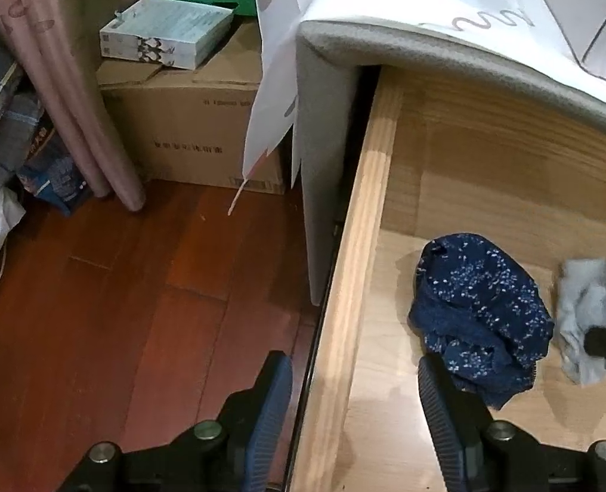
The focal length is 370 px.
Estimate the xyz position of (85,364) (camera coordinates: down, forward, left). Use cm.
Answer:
(19.5, 53.1, 38.4)

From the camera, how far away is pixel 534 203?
246 millimetres

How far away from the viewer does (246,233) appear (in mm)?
619

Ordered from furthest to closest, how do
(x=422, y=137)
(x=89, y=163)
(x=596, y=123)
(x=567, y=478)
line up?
(x=89, y=163) > (x=422, y=137) > (x=596, y=123) > (x=567, y=478)

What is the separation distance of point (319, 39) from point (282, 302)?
47.2 cm

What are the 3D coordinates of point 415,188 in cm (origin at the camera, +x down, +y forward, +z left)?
(-4.2, 25.4, -8.0)

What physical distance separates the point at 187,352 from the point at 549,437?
49.7cm

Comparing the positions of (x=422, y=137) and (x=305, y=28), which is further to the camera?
(x=422, y=137)

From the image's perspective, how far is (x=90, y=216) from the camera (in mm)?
652

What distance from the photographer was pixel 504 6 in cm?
13.1

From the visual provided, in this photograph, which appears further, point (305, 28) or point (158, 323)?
point (158, 323)

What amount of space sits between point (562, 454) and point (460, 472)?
2.7 cm

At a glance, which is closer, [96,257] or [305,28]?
[305,28]

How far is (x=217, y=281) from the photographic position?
583 millimetres

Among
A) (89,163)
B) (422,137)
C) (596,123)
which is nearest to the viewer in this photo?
(596,123)

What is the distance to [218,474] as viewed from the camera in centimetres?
6.7

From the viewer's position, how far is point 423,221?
0.797ft

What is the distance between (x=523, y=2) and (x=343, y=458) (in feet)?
0.900

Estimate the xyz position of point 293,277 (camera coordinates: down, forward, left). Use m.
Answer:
(0.049, 0.582, 0.015)

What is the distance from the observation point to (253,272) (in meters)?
0.588

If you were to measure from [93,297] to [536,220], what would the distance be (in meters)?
0.665

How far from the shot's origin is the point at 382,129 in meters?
0.184

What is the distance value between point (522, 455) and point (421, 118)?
0.268m
